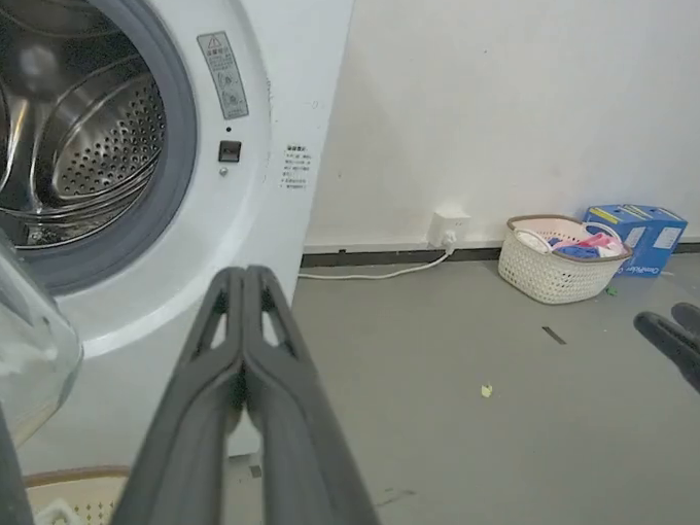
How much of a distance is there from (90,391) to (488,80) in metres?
1.07

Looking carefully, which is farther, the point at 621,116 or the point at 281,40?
the point at 621,116

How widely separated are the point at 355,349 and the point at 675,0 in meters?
1.12

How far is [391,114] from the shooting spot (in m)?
1.16

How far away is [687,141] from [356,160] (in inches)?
39.84

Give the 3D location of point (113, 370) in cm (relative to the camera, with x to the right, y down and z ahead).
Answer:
(-26.6, 12.3, 53.4)

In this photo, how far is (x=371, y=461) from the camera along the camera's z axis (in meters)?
0.82

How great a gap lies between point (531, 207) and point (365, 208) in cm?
50.5

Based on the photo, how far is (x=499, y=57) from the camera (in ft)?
3.90

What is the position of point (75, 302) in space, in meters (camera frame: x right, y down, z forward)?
(-0.288, 0.043, 0.491)

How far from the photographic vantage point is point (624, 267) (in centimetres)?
162.0

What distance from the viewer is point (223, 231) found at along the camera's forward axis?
525 mm

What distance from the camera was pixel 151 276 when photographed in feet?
1.69

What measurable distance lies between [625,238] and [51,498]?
1521mm

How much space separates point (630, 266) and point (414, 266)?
0.67 m

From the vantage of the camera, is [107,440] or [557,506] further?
[557,506]

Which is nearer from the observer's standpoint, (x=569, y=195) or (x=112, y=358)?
(x=112, y=358)

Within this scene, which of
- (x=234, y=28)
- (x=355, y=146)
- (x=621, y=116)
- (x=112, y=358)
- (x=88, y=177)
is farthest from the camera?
(x=621, y=116)

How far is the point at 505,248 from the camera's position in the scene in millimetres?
1455

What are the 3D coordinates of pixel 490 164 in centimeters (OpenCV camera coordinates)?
(34.9, -25.1, 135.9)

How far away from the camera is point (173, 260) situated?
1.699 ft

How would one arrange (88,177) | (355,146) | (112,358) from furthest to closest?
(355,146) > (88,177) > (112,358)

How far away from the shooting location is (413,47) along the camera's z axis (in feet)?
3.59
